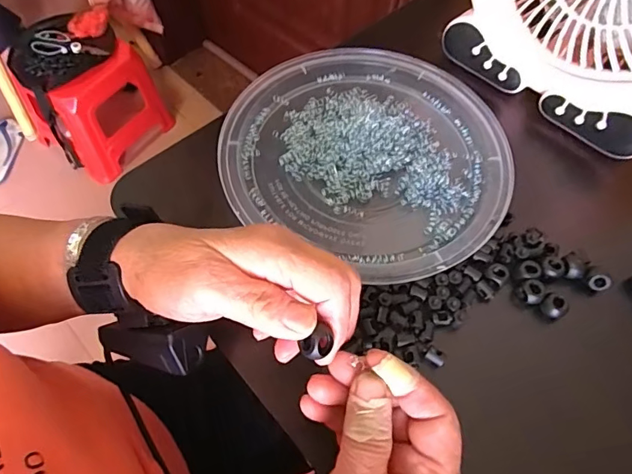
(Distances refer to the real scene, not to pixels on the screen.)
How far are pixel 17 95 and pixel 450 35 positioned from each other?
1309 millimetres

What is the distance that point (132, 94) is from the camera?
1452 mm

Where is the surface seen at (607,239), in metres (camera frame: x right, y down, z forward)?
(0.287, 0.002, 0.471)

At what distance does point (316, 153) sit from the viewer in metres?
0.38

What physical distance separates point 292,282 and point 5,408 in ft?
0.50

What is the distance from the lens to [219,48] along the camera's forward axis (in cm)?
151.9

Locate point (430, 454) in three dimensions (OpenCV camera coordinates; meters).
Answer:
(0.052, 0.100, 0.211)

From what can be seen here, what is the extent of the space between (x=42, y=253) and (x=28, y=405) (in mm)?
81

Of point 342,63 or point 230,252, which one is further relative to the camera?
point 342,63

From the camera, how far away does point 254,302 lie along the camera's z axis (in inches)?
8.08

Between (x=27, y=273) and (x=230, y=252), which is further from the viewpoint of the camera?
(x=27, y=273)

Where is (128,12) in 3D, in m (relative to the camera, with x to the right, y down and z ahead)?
(-0.543, -0.650, 1.275)

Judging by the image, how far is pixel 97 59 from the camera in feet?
3.67

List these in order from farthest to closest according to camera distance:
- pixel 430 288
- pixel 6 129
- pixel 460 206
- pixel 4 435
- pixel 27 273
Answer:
pixel 6 129 → pixel 460 206 → pixel 430 288 → pixel 27 273 → pixel 4 435

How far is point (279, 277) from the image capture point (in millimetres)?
215

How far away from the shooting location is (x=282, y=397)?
387 mm

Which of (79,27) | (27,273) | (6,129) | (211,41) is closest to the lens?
(27,273)

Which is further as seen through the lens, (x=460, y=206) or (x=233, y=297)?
(x=460, y=206)

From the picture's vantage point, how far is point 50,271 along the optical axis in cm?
24.5

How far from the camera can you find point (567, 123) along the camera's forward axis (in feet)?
1.35

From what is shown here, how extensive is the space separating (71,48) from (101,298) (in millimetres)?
1142

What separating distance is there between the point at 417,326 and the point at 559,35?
273mm

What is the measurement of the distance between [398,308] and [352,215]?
0.08 metres
